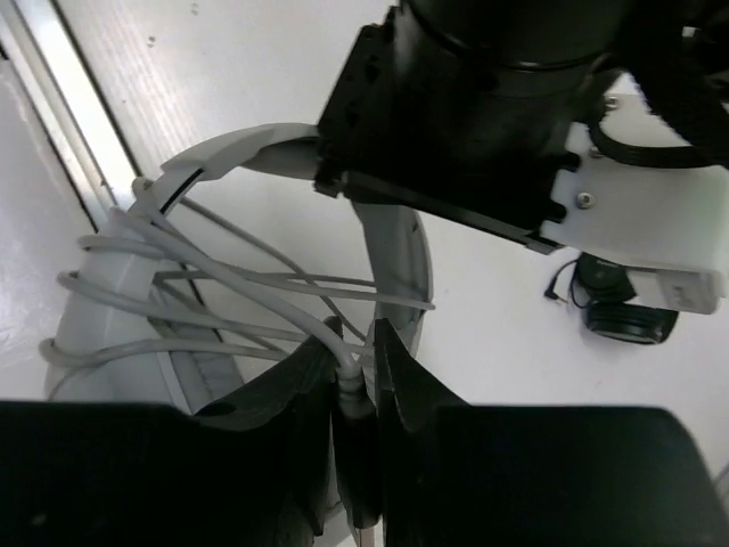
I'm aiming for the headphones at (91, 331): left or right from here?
left

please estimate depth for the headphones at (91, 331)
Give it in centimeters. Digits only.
14.2

